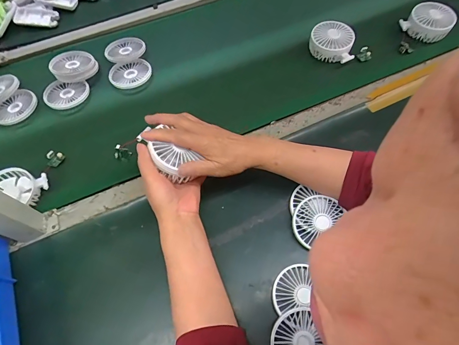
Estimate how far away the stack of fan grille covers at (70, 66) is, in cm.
64.4
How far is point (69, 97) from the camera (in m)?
0.609
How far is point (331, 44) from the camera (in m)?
0.606
